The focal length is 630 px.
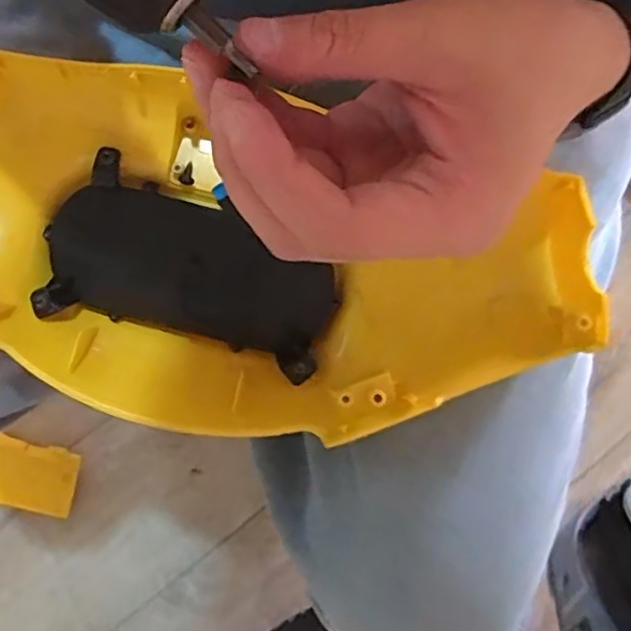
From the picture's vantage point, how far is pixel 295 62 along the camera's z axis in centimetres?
17.3

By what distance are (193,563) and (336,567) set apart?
519mm

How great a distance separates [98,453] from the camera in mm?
777

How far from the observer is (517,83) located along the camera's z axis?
18.2cm

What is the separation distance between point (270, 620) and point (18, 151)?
2.058ft

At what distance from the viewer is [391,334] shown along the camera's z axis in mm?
337

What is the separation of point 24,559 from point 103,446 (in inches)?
6.07

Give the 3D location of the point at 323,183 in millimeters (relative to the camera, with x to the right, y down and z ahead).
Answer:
(1, -36, 164)

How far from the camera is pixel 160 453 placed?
78.5cm

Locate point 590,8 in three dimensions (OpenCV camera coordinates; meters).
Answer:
(0.085, -0.099, 0.200)

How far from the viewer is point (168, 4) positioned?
15.2 centimetres

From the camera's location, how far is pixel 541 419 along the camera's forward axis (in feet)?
1.105

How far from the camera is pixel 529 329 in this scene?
327 mm

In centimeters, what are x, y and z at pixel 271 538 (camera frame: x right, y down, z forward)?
(-6.1, 25.0, 80.0)

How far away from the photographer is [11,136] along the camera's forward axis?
0.310 metres
